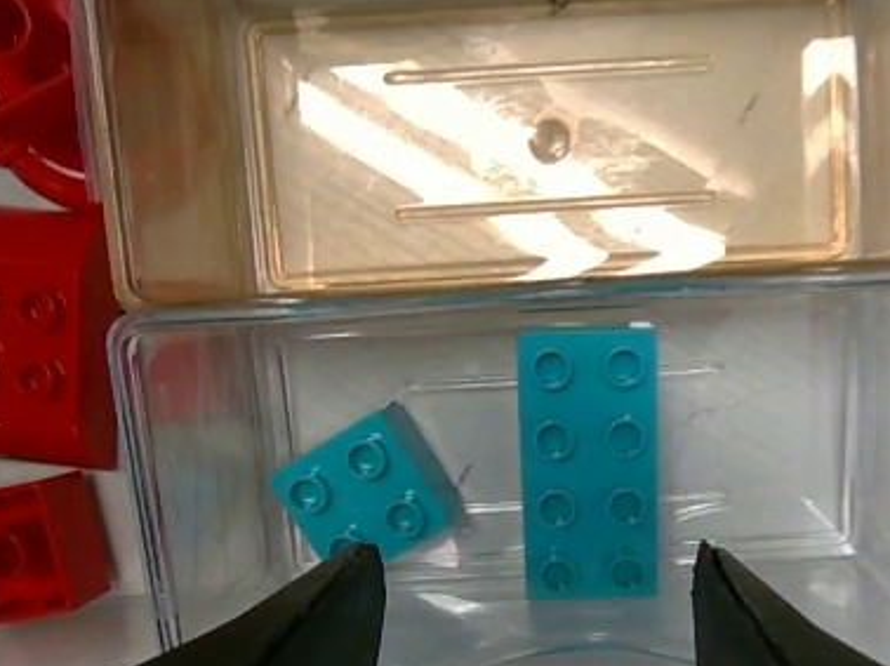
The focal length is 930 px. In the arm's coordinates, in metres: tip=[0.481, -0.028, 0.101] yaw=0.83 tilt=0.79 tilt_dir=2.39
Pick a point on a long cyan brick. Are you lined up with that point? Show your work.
Long cyan brick: at (587, 462)
Where the gripper would land, going straight down: (543, 507)
Error right in the image ≈ 0.010 m
Error up in the image ≈ 0.010 m
Image right, in the arm's axes = (cos(yaw), sin(yaw)) = (cos(0.83), sin(0.83)) = (0.675, 0.738)
Image up, in the arm's axes = (-sin(yaw), cos(yaw)) = (-0.738, 0.675)
Move = error right · image right + error up · image up = 0.010 · (0.675, 0.738) + 0.010 · (-0.738, 0.675) = (-0.001, 0.014) m
Target = tip + move = (0.481, -0.028) + (-0.001, 0.014) = (0.480, -0.014) m
Length of the move = √((-0.001)² + 0.014²) = 0.014 m
Lined up (within 0.02 m)? 0.014 < 0.02, so yes
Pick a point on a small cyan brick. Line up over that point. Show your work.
Small cyan brick: at (366, 481)
Where the gripper would land, going straight down: (543, 507)
Error right in the image ≈ -0.042 m
Error up in the image ≈ 0.005 m
Image right, in the arm's axes = (cos(yaw), sin(yaw)) = (cos(0.83), sin(0.83)) = (0.675, 0.738)
Image up, in the arm's axes = (-sin(yaw), cos(yaw)) = (-0.738, 0.675)
Move = error right · image right + error up · image up = -0.042 · (0.675, 0.738) + 0.005 · (-0.738, 0.675) = (-0.032, -0.028) m
Target = tip + move = (0.481, -0.028) + (-0.032, -0.028) = (0.449, -0.056) m
Length of the move = √((-0.032)² + (-0.028)²) = 0.043 m
Already lined up (within 0.02 m)? 0.043 ≥ 0.02, so no
